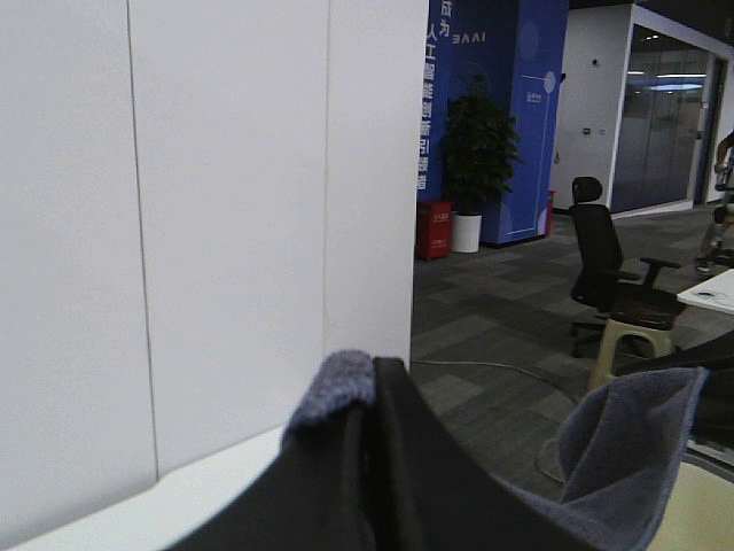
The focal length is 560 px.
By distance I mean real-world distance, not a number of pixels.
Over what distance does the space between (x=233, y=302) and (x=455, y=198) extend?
18.485ft

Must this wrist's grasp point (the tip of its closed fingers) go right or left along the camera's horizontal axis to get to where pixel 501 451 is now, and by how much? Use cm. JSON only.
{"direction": "right", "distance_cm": 60.9}

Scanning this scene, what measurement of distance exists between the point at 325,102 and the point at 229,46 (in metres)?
0.256

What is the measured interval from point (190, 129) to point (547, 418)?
241.0 cm

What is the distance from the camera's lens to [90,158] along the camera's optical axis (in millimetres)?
927

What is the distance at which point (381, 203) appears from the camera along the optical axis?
57.32 inches

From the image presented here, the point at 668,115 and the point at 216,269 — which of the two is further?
the point at 668,115

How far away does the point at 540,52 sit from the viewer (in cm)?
657.5

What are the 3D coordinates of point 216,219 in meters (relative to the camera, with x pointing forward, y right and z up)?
(1.105, -0.290, 0.059)

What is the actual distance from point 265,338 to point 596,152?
727.2 cm

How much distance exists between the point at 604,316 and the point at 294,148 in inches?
145.58

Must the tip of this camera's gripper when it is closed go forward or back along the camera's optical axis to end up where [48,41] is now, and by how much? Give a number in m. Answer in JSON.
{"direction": "forward", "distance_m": 0.735}

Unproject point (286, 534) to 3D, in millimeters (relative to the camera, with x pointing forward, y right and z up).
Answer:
(61, -8, -30)

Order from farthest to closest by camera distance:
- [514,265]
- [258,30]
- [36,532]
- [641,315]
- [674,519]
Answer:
[514,265], [641,315], [258,30], [36,532], [674,519]

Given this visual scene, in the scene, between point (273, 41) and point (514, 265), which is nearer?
point (273, 41)

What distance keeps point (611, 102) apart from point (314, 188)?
714.7 centimetres

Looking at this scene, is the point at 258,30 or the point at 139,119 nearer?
the point at 139,119

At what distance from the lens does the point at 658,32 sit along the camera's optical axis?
723.8cm

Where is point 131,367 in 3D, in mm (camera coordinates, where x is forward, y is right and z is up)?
(1028, -422, -212)

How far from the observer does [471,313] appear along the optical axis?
4371 millimetres

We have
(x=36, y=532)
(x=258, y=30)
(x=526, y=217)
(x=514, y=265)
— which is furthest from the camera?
(x=526, y=217)

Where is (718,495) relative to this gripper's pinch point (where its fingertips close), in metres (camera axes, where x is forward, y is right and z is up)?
(0.677, 0.496, -0.311)

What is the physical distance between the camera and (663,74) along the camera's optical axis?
7.427 metres

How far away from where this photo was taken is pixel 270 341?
124.1 centimetres

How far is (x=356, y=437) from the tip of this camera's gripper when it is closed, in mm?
35

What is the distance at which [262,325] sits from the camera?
4.004ft

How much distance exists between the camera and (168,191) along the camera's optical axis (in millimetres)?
1029
